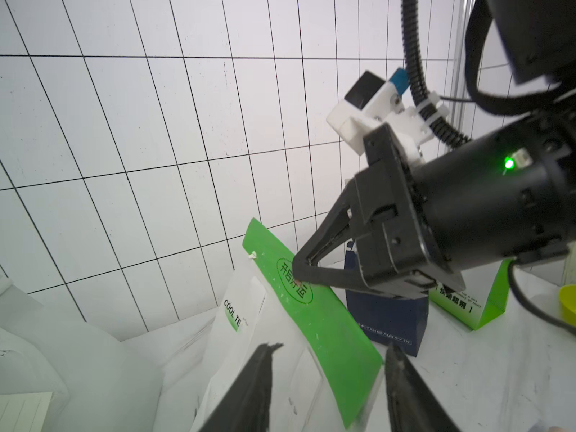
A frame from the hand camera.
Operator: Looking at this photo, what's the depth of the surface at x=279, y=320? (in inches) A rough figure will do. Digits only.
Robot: 7
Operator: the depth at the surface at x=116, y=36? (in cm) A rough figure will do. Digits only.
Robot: 41
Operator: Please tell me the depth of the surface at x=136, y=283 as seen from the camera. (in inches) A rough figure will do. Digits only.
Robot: 21
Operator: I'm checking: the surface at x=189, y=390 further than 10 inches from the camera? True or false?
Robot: true
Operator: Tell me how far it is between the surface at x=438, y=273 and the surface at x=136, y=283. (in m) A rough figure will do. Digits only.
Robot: 0.57
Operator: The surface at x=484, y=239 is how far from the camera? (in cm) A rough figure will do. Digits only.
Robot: 9
